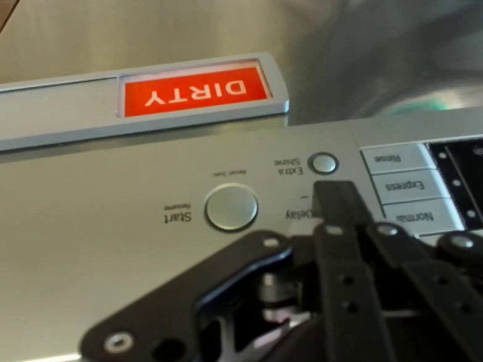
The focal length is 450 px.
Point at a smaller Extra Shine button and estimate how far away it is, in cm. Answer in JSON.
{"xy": [324, 163], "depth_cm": 19.5}
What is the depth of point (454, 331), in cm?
8.2
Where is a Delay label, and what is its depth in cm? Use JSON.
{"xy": [298, 213], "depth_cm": 17.9}
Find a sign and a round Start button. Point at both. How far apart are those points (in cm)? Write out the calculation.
Sign: at (198, 93), depth: about 24.3 cm
Round Start button: at (231, 207), depth: about 18.2 cm
Difference across the image: about 6.0 cm
Depth difference = 24.3 - 18.2 = 6.1 cm
Straight-line distance = sqrt(difference across the image^2 + depth difference^2) = sqrt(6.0^2 + 6.1^2) = 8.6 cm
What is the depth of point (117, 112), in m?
0.23
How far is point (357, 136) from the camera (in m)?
0.20
